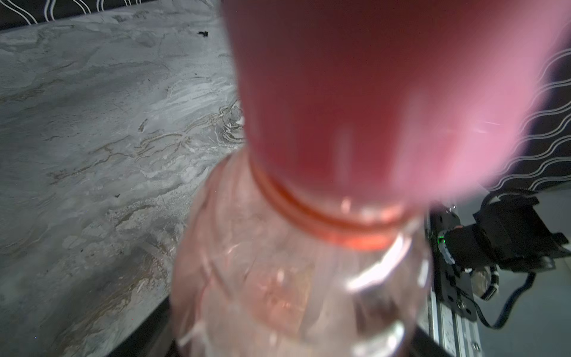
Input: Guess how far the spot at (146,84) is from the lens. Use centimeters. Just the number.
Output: 30.7
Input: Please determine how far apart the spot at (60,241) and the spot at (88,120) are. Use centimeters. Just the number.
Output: 13.9
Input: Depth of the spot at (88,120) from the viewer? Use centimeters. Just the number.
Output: 24.9
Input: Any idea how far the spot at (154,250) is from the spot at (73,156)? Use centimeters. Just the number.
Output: 13.7
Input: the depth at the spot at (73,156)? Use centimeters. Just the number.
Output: 22.4
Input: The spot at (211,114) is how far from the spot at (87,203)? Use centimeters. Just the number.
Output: 18.8
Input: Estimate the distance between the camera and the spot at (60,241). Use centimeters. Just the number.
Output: 18.7
